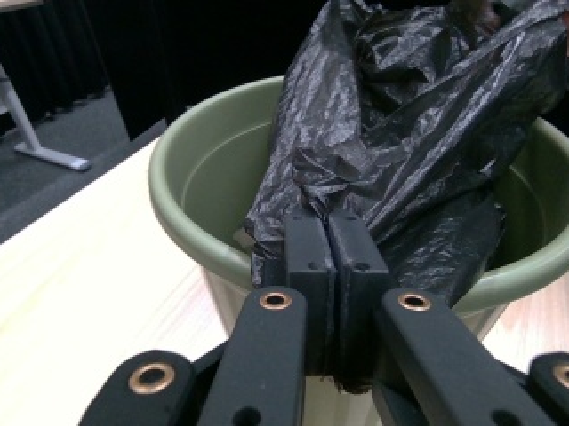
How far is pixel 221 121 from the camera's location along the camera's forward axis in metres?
0.260

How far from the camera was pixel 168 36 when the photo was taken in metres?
1.548

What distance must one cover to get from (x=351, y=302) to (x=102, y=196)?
51.0cm

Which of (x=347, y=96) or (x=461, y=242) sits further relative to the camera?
(x=347, y=96)

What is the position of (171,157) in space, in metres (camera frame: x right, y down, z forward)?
(-0.061, -0.030, 0.210)

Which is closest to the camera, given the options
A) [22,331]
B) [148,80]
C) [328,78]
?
[328,78]

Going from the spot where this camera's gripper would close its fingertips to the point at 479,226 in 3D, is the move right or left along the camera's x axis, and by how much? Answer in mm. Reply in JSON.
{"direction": "right", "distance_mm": 54}

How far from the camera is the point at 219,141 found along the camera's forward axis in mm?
263

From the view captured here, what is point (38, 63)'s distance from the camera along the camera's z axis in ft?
7.191

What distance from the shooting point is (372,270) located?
78 mm

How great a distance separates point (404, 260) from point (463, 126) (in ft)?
0.212

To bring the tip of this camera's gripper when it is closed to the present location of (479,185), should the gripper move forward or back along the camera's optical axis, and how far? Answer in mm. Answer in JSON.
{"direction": "forward", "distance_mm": 28}

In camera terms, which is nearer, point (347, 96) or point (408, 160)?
point (408, 160)

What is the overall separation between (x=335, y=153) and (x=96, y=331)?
30.6 centimetres

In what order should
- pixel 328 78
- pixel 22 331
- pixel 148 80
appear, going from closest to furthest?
pixel 328 78, pixel 22 331, pixel 148 80

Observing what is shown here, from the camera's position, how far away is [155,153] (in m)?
0.201

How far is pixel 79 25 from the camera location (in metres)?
2.308

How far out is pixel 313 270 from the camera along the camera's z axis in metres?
0.080

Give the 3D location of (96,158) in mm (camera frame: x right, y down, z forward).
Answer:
(-937, -272, 1927)

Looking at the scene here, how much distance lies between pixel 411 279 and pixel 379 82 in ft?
0.358

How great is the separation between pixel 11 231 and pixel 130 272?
1434 mm

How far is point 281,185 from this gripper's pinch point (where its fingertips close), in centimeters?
3.6

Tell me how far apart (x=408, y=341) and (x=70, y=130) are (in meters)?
2.509

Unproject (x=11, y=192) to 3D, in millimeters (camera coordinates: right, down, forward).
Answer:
(-1226, -92, 1727)

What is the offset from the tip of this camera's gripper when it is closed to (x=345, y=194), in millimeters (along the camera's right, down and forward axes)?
(10, -14, 14)

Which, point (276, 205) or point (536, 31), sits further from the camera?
point (536, 31)

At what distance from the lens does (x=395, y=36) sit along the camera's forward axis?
0.190m
